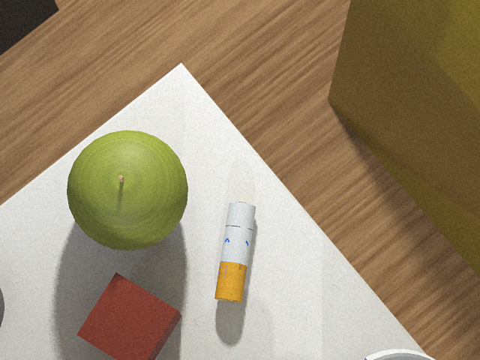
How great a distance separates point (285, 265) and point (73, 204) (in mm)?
149

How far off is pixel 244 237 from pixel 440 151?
439mm

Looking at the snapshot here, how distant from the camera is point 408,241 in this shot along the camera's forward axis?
1458 mm

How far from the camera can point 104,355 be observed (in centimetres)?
83.8

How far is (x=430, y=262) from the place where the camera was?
1.45 m

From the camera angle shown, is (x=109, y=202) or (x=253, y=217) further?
(x=253, y=217)

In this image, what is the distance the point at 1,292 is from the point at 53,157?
0.65m

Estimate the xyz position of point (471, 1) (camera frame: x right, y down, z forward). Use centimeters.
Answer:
(16.2, -12.5, 88.8)

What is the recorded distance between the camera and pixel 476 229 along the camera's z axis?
51.59 inches

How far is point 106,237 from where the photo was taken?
0.80 m

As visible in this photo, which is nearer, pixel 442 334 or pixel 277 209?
pixel 277 209

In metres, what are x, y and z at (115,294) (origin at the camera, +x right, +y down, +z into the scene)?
(-0.079, 0.072, 0.800)

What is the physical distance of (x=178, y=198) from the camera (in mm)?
803

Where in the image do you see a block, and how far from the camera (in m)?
[129, 322], 0.796 m

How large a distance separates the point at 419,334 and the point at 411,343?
61.1 cm

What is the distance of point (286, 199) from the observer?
856mm

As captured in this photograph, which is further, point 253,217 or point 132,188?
point 253,217

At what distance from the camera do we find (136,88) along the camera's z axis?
4.905 ft
